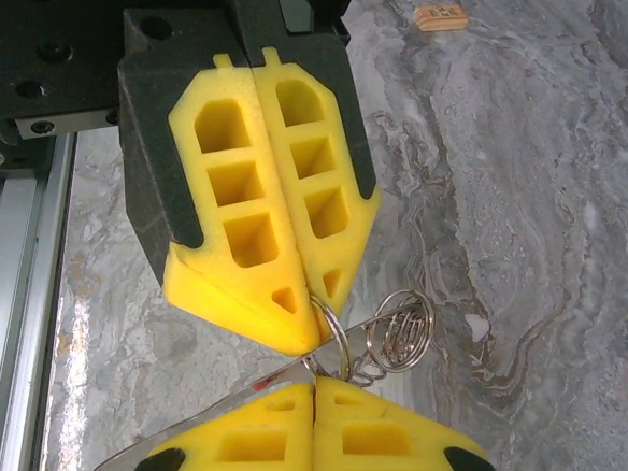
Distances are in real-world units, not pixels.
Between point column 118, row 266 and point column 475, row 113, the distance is 37 cm.
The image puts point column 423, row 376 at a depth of 29 cm.
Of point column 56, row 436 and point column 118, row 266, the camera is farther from point column 118, row 266.
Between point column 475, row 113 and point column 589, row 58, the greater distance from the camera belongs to point column 589, row 58.
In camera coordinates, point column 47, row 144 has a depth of 33 cm.
